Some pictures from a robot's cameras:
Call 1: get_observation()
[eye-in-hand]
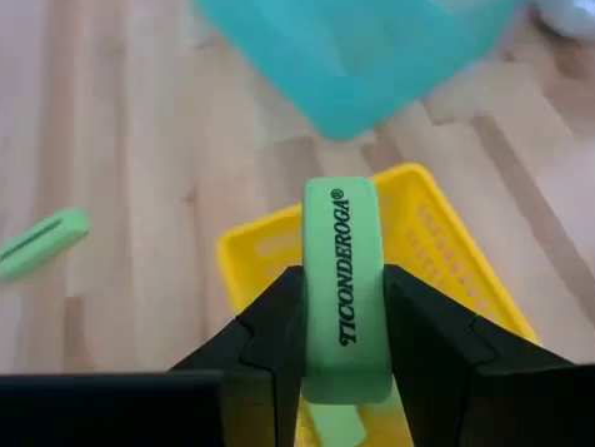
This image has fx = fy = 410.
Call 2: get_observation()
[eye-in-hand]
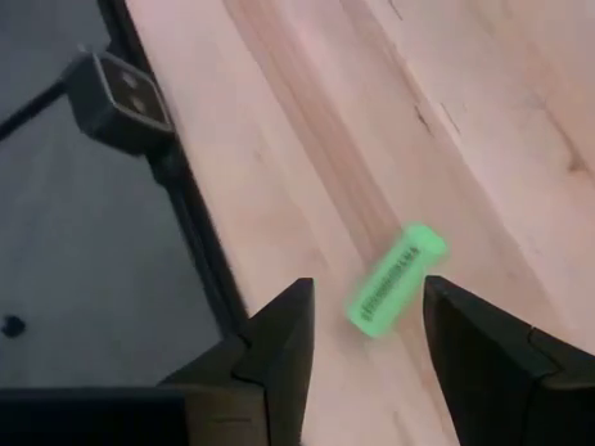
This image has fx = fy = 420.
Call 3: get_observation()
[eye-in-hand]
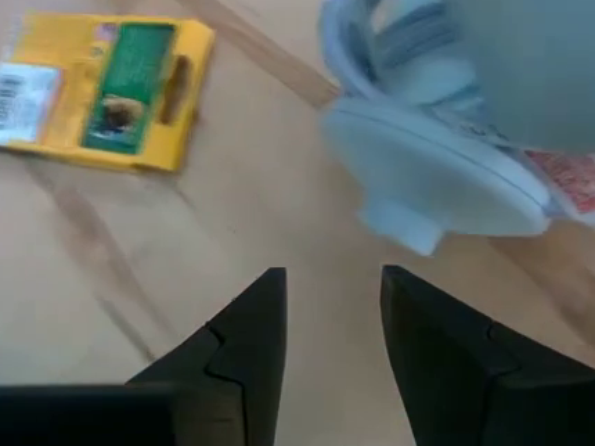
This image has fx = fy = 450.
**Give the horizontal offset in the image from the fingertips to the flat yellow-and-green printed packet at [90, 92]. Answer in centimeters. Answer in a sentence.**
Lining my fingers up with the flat yellow-and-green printed packet at [90, 92] takes a sideways move of 10.6 centimetres left.

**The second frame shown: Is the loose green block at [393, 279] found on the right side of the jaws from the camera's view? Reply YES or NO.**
YES

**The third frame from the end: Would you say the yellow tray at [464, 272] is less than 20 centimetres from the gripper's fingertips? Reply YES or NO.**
YES

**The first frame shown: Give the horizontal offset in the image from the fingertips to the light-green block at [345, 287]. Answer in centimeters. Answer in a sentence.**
Measured sideways from the fingers, the position of the light-green block at [345, 287] is 0.2 centimetres left.

